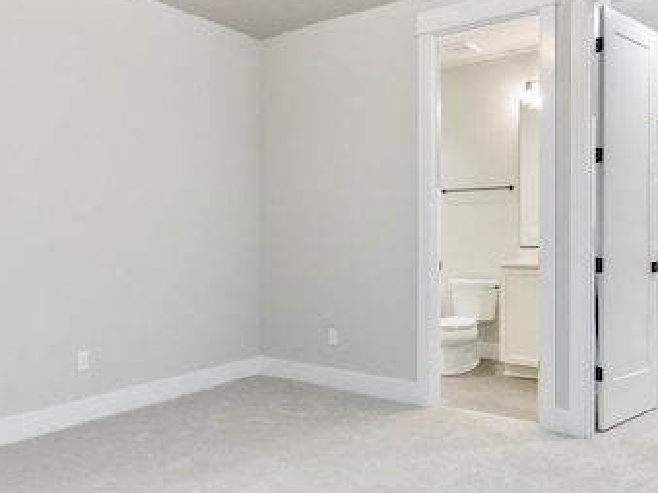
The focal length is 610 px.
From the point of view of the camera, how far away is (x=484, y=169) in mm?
5287

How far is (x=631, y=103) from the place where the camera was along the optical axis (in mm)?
3471

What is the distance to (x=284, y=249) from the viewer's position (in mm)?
4691

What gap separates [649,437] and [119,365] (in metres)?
3.10

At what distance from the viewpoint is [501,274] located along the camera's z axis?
16.1 feet

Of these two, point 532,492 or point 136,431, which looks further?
point 136,431

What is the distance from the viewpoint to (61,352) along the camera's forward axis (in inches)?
142

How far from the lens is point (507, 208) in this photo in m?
5.14

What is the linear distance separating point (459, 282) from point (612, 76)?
2318 mm

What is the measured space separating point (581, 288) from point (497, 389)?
1.35 meters

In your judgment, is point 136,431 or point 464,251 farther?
point 464,251

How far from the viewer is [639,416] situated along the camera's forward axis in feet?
11.7

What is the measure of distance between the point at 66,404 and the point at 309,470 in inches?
63.1

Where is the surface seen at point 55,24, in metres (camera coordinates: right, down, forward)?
(-1.55, -1.27, 3.56)

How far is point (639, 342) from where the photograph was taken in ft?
11.6

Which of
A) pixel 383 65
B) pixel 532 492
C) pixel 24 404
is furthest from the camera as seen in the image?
pixel 383 65

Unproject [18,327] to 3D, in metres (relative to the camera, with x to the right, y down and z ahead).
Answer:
(-1.67, 0.43, 3.43)

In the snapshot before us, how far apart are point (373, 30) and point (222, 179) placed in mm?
1525

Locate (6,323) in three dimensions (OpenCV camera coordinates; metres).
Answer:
(-1.70, 0.40, 3.37)

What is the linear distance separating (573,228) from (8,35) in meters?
3.20

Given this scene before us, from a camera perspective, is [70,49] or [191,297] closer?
[70,49]

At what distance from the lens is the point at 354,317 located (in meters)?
4.28

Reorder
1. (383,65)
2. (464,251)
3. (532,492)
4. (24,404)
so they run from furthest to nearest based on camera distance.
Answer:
(464,251)
(383,65)
(24,404)
(532,492)
